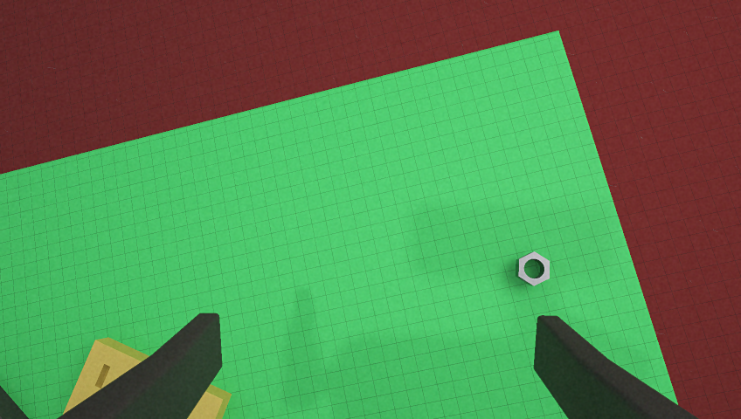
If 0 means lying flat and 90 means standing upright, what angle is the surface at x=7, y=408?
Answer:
90 deg.
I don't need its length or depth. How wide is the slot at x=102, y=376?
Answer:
4 millimetres.
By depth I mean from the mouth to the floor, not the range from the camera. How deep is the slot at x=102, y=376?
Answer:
5 millimetres.
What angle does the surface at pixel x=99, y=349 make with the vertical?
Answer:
90 deg.
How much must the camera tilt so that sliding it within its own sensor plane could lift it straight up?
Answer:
79 deg.
